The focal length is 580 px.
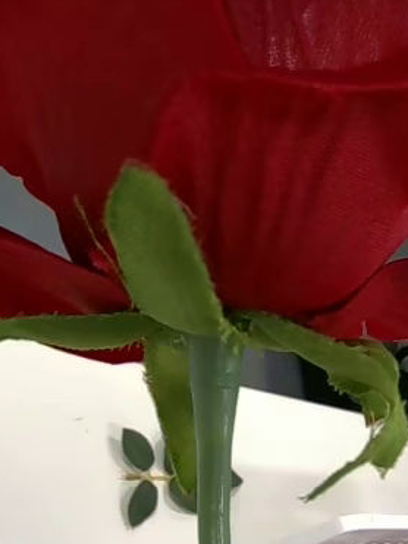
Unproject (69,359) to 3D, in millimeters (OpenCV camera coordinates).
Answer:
(-131, 88, 573)

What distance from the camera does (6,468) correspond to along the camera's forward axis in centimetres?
46.7

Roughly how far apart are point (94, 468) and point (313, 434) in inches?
13.58

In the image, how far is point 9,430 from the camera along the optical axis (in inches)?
19.24

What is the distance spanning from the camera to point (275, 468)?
26.35 inches

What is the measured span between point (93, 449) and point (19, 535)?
10.5 cm

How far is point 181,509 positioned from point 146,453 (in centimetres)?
6.5

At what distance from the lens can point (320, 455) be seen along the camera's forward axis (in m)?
0.741

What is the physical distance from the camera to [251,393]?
72.1cm

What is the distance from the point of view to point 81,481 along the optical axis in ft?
1.647

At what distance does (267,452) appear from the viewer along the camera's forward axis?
0.675 m

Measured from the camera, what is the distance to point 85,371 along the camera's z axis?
57.5 cm

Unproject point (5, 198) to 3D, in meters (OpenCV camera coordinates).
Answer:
(-0.569, -0.207, 1.729)

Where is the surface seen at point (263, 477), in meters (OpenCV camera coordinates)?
(0.069, 0.239, 0.648)

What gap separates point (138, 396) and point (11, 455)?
0.155 metres

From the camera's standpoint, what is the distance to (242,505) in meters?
0.603
